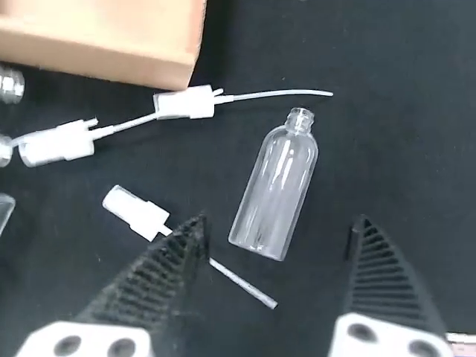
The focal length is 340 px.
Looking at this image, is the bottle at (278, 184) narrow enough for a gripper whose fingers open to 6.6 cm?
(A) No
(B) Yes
B
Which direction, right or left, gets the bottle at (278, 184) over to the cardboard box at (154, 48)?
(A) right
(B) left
B
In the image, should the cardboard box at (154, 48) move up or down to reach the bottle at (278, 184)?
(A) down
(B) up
A
